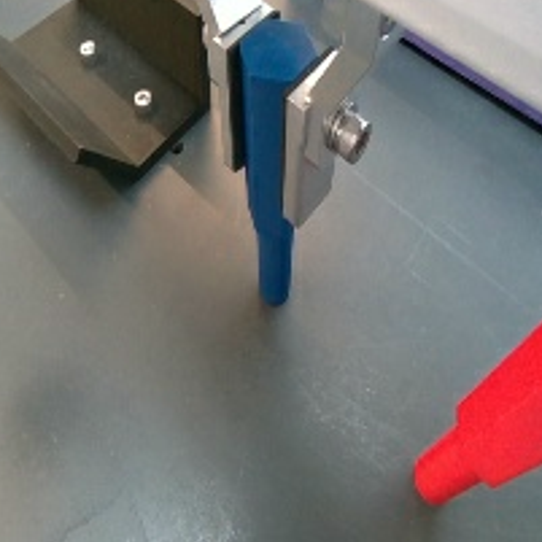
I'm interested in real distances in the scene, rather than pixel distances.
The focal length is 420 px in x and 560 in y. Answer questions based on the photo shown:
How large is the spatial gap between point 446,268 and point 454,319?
21 millimetres

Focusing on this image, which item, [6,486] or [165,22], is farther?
[165,22]

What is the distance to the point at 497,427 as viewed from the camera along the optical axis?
111 mm

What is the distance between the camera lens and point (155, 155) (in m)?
0.23

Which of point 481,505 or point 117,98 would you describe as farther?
point 117,98

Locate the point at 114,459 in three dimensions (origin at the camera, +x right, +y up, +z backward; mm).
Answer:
(-63, -57, -166)

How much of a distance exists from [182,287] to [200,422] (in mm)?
50

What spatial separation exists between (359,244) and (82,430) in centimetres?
14.4

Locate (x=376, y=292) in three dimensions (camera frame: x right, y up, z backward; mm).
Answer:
(50, -8, -205)

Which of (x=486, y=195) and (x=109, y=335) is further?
(x=486, y=195)

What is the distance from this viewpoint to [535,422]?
10.1cm

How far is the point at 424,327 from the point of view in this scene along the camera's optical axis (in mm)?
199

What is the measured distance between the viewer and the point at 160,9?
0.22 metres

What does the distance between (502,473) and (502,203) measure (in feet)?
0.48

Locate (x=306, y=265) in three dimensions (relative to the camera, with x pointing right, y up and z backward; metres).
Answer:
(0.017, 0.002, -0.208)

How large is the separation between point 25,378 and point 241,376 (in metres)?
0.09

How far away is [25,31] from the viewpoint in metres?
0.27

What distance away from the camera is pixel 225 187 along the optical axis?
0.23 metres

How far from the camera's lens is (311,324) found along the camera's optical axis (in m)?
0.20

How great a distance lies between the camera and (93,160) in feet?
0.63

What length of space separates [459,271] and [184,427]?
0.14 meters

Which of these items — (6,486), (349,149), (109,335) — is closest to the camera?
(349,149)

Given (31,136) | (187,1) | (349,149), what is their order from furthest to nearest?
1. (31,136)
2. (187,1)
3. (349,149)
